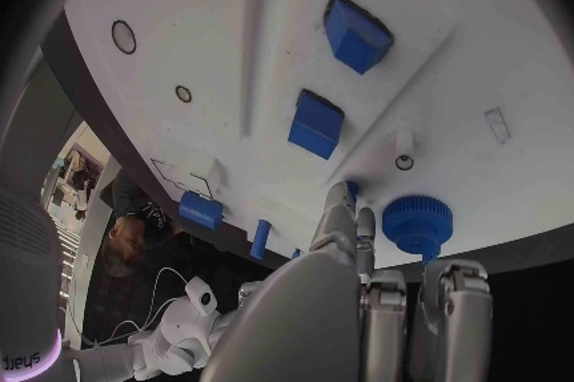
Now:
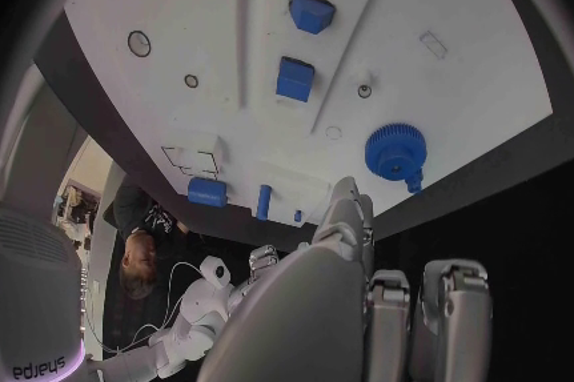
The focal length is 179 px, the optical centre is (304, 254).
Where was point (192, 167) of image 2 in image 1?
[185, 183]
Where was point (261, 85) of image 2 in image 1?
[270, 119]
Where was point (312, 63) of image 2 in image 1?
[342, 107]
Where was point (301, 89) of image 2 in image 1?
[325, 143]
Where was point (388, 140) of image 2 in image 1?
[414, 214]
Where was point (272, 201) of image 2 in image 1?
[271, 236]
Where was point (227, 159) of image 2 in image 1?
[224, 183]
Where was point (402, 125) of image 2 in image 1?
[433, 200]
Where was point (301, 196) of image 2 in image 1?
[304, 238]
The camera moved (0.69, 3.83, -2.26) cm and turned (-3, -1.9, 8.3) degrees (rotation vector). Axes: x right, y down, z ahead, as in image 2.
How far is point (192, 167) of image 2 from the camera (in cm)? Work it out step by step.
Match in image 1: (185, 183)
Lens distortion: too large to triangulate
Depth by eye ~ 19.8 cm
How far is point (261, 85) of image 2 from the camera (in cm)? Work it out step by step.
Match in image 1: (270, 119)
Lens distortion: too large to triangulate
Depth by eye ~ 10.8 cm
